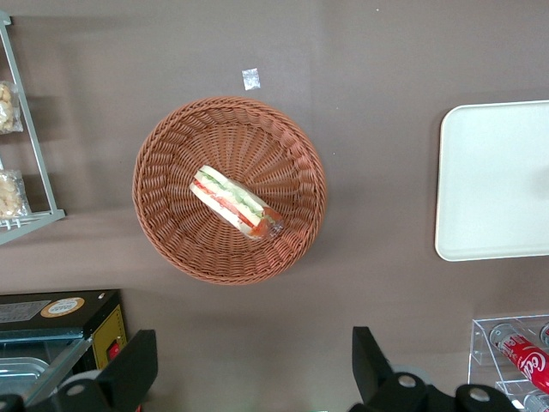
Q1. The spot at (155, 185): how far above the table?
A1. It's 3 cm up.

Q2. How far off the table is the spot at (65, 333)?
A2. It's 13 cm up.

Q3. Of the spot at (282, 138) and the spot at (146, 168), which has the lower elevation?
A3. The spot at (282, 138) is lower.

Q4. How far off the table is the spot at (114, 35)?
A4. It's 0 cm up.

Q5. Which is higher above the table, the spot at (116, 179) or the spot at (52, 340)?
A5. It's the spot at (52, 340).

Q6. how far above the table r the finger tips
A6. The tips are 41 cm up.

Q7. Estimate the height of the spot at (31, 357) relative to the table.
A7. Its height is 13 cm.

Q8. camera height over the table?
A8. The camera is at 56 cm.

